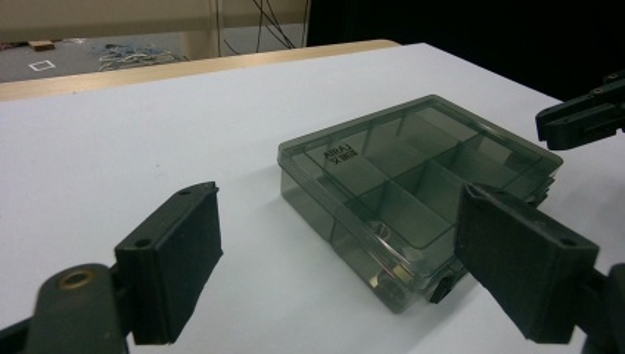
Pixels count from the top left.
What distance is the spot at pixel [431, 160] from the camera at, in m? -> roughly 0.245m
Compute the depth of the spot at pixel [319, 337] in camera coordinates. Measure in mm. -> roughly 175mm
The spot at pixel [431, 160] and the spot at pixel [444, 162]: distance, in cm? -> roughly 3.1cm
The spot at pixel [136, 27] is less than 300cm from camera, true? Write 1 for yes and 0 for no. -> 1
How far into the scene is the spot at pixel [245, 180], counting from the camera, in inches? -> roughly 10.6in
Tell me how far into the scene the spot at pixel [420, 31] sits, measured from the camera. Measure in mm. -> roughly 1073mm
